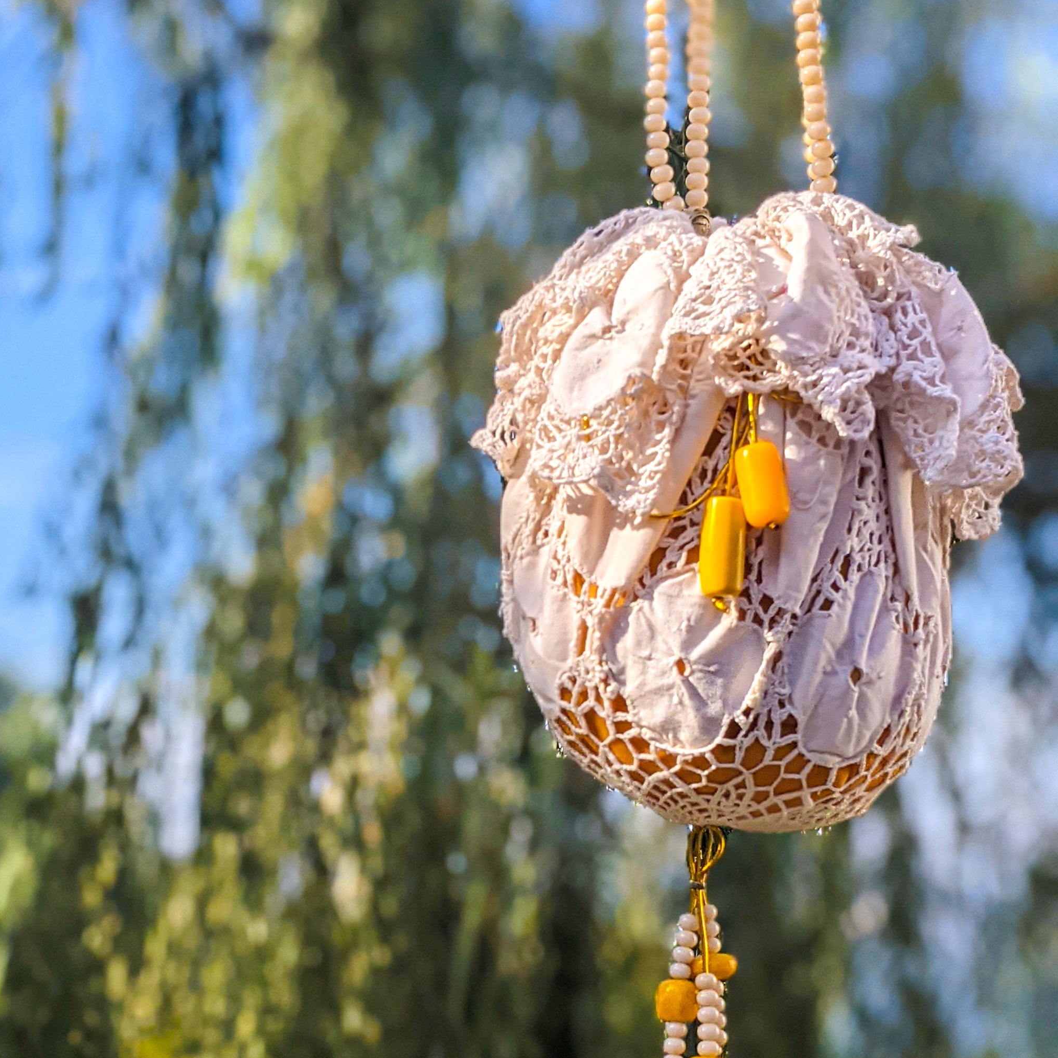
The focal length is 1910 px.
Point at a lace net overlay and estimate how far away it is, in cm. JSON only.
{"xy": [657, 452], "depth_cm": 40.3}
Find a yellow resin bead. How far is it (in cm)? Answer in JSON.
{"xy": [723, 548], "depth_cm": 39.3}
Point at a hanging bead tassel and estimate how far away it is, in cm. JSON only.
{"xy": [707, 1020], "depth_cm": 43.1}
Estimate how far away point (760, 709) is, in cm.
39.9
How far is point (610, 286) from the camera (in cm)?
41.5
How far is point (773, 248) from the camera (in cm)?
40.9
